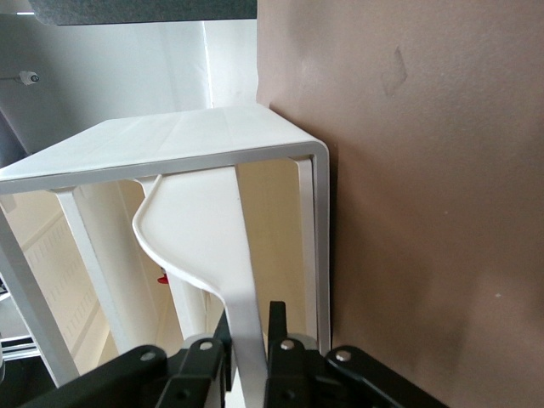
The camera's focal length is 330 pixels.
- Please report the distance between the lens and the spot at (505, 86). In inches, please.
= 4.5
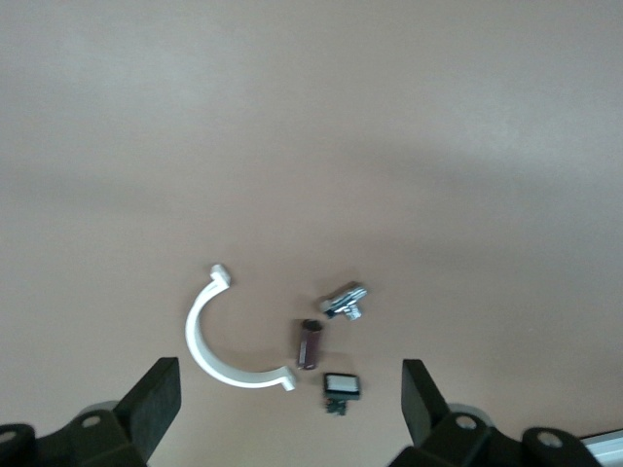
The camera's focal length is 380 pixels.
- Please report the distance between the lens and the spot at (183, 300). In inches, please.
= 19.3
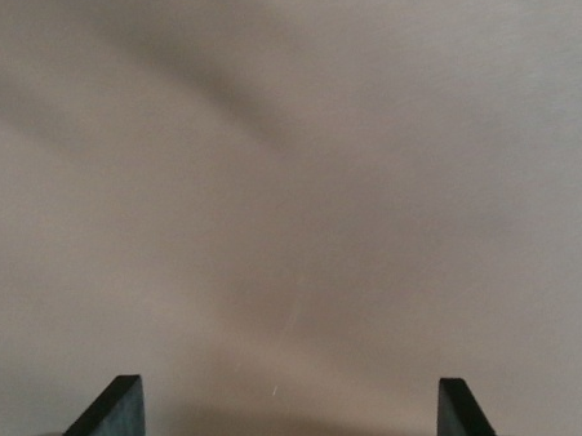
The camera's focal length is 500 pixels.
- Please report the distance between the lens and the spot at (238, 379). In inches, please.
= 13.3
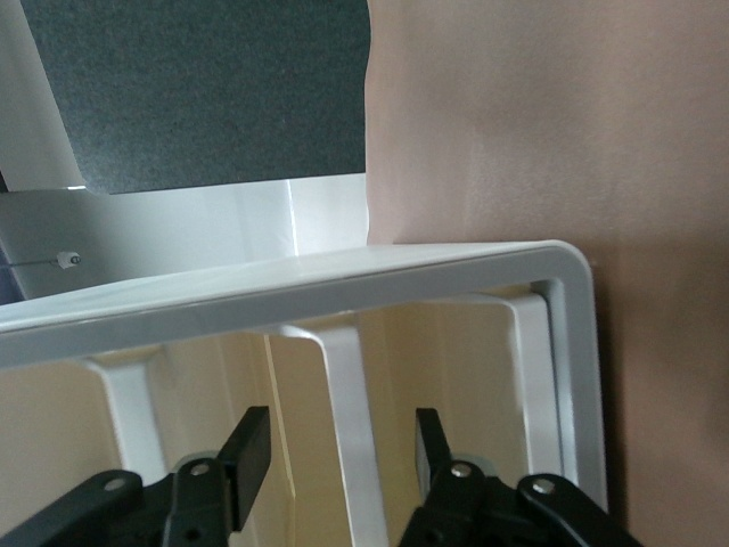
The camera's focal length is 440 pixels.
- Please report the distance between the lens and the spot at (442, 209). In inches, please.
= 12.2
